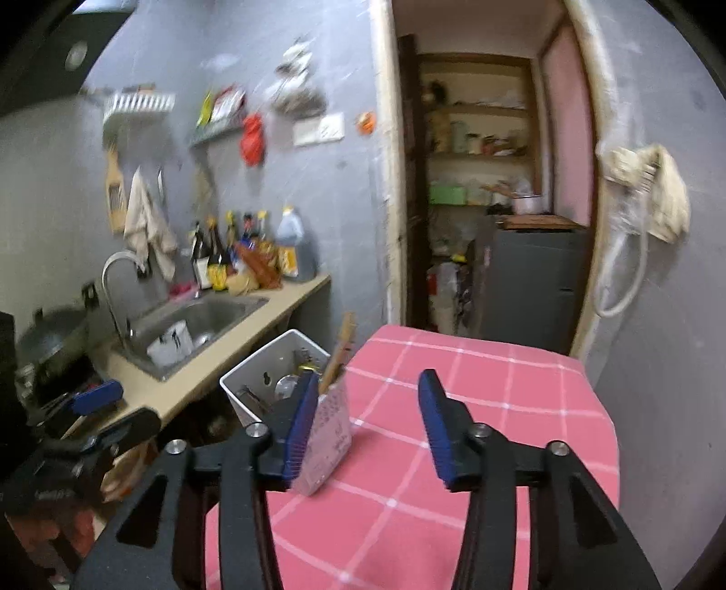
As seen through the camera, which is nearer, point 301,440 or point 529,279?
point 301,440

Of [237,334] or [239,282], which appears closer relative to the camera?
[237,334]

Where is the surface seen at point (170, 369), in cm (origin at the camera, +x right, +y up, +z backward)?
(-44.1, -14.4, -51.4)

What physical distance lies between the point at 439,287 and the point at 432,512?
1.624 meters

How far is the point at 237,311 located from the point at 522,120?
87.52 inches

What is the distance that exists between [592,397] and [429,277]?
145.3 centimetres

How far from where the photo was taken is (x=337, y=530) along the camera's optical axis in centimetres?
24.6

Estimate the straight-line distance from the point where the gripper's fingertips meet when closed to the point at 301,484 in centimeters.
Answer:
25.6

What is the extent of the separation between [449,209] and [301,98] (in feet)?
5.090

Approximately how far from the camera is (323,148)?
2.611ft

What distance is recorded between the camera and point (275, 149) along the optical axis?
0.841m

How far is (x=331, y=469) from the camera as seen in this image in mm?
332

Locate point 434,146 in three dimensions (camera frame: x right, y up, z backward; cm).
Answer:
(51.7, 117.1, -176.6)

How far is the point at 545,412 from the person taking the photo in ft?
1.214

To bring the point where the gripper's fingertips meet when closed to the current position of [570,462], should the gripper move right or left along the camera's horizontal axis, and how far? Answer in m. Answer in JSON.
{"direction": "right", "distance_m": 0.060}

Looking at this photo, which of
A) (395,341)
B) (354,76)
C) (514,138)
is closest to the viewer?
(395,341)

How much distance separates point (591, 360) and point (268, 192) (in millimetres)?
1357

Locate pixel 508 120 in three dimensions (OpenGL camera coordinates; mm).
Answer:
(1074, 1381, -1540)

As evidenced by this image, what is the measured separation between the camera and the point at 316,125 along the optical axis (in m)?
0.759

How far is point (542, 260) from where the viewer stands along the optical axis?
3.460ft

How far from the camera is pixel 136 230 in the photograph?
66.8 cm

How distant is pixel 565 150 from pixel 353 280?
1.463 metres

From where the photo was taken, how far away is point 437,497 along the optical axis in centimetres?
28.2

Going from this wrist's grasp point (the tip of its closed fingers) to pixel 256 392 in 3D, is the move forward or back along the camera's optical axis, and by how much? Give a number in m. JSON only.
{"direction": "forward", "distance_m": 0.169}

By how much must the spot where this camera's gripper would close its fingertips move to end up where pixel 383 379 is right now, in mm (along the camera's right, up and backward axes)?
(34, -99, -376)

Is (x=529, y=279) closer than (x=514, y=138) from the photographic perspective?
Yes

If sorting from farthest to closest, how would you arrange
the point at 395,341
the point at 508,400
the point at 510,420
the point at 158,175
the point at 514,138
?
1. the point at 514,138
2. the point at 158,175
3. the point at 395,341
4. the point at 508,400
5. the point at 510,420
